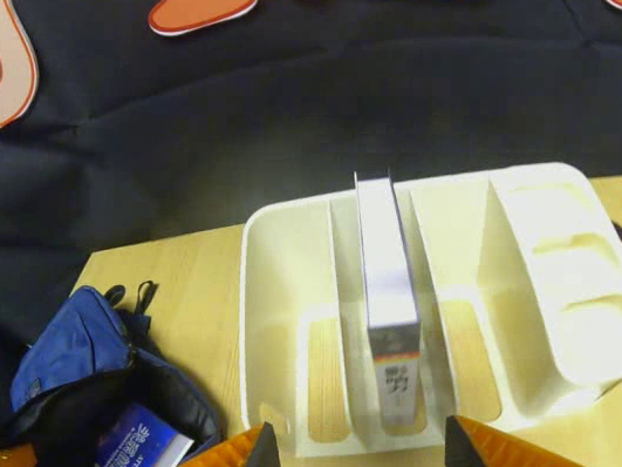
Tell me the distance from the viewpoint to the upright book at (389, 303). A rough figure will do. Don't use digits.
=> nineteen centimetres
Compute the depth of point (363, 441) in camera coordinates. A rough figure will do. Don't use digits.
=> thirty centimetres
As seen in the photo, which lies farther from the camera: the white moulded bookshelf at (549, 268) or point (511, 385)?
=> point (511, 385)
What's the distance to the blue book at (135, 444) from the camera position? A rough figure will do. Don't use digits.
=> twenty-nine centimetres
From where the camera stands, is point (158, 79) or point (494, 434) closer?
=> point (494, 434)
